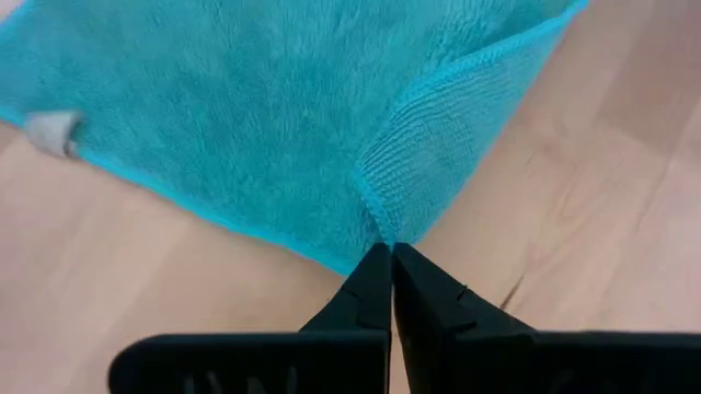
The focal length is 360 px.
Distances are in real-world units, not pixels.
Report the point-to-point distance between the point at x=183, y=323 and the point at x=605, y=45.
About 276 millimeters apart.

Find how much deeper the point at x=605, y=45 is than the point at x=473, y=245 in this image.
About 34 millimeters further away.

From where this photo was taken, how far away is the point at x=367, y=123?
The depth is 176 millimeters.

Could you estimate how far the point at x=523, y=115 is from the camera?
About 195 millimeters.

